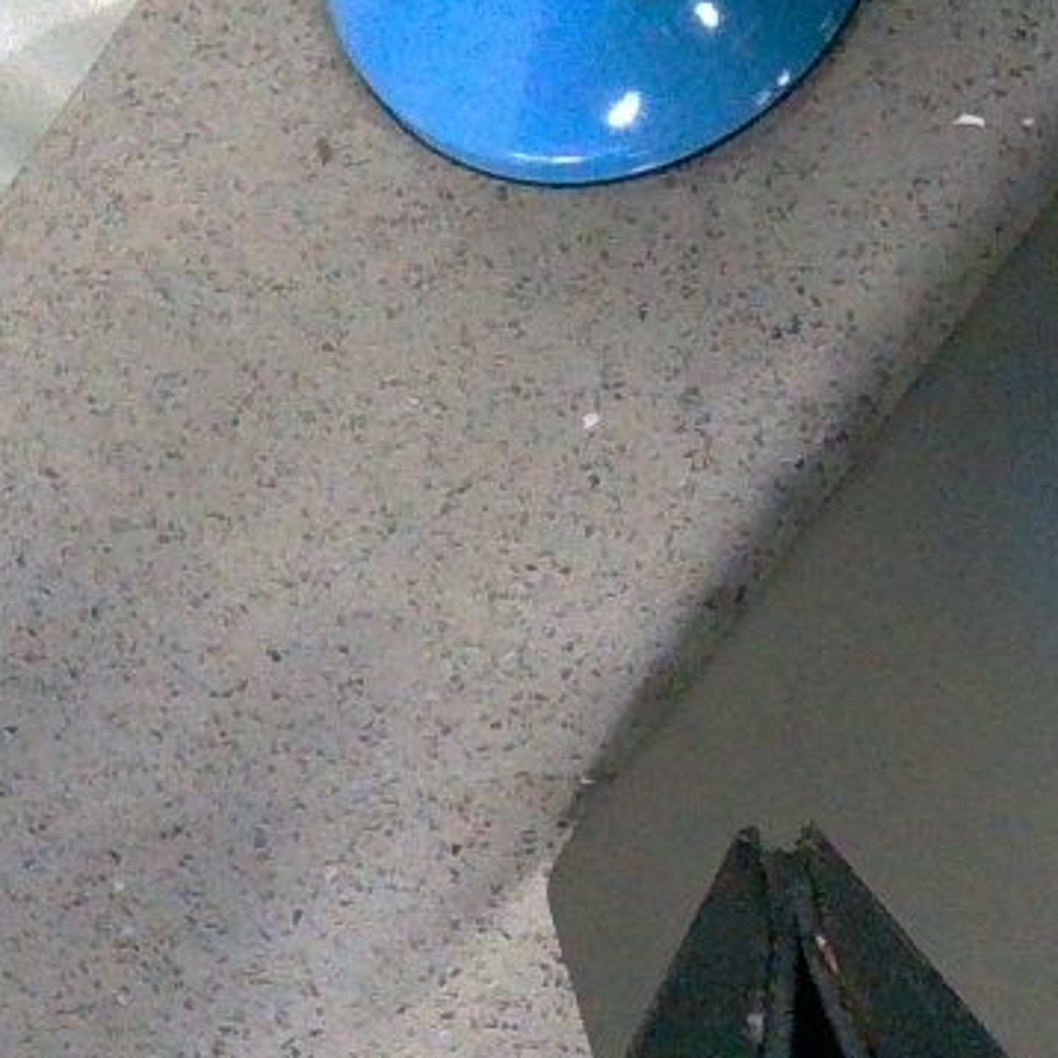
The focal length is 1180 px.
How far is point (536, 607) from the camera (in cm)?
27.1
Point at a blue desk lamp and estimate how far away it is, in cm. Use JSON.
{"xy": [554, 36], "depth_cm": 26.6}
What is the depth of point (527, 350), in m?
0.279
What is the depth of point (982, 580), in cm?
24.2
